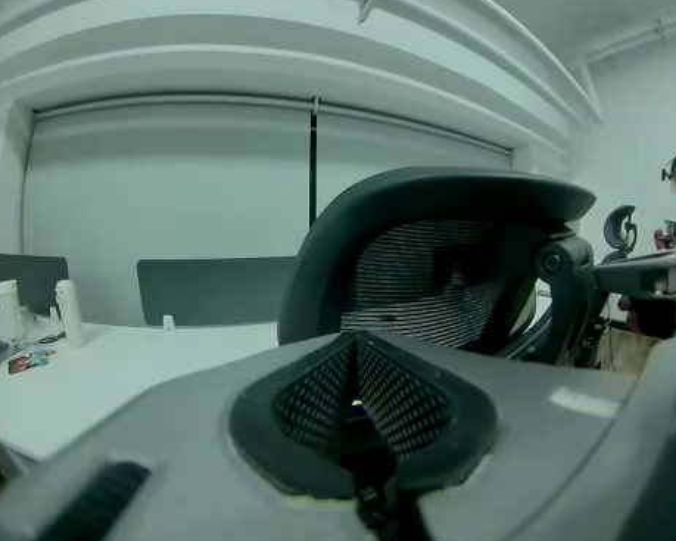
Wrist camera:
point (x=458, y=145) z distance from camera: 1.255 m.
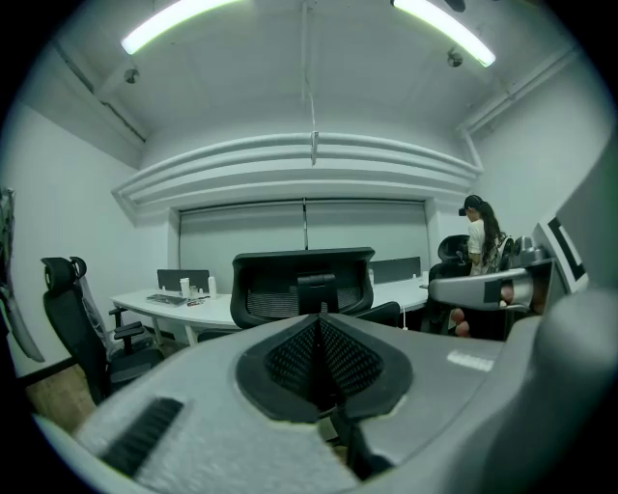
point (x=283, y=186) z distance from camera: 1.479 m.
